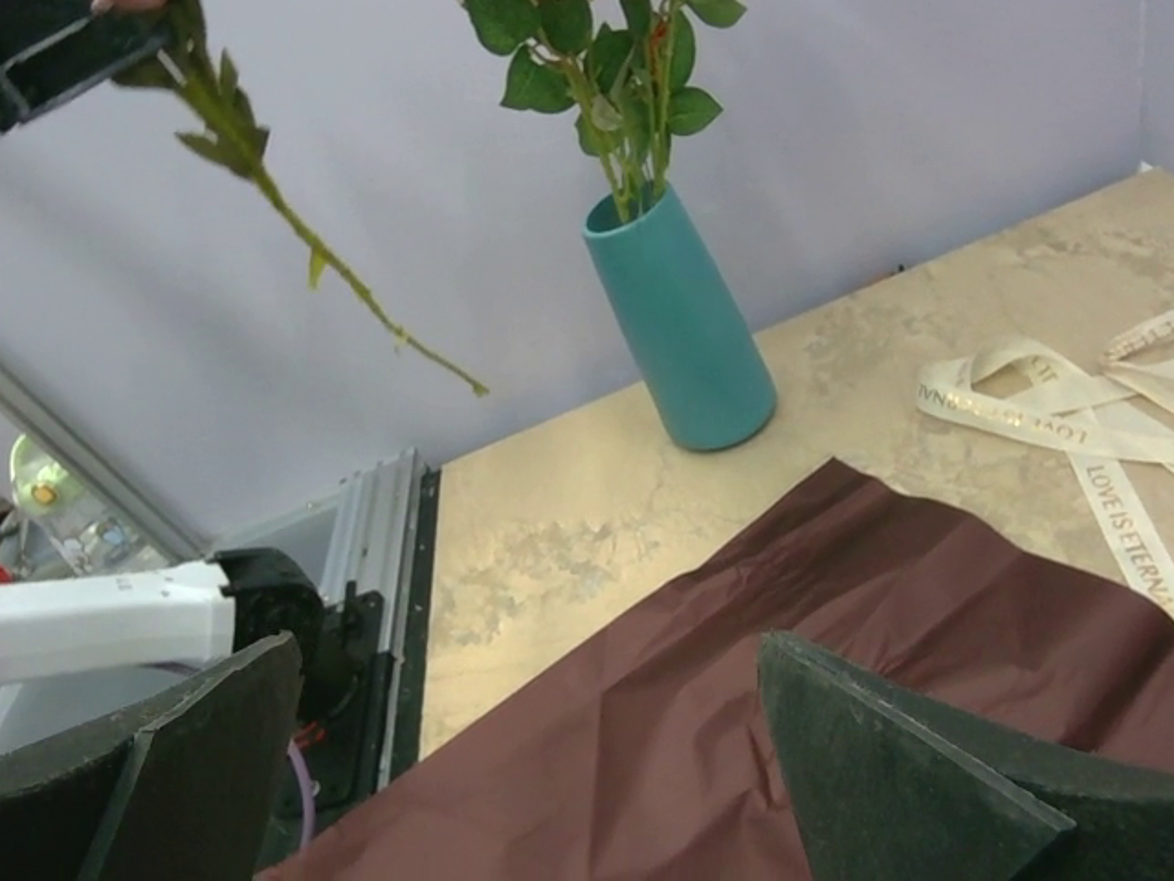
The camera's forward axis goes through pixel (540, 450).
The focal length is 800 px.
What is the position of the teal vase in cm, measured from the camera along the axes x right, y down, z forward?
[9.4, -11.2, 57.9]
